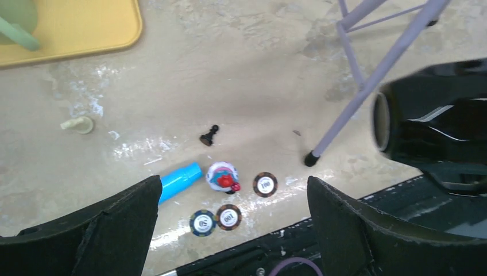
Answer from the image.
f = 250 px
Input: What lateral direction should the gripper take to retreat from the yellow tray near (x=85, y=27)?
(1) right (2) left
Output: (1)
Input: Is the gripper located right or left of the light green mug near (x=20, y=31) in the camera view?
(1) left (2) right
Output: (2)
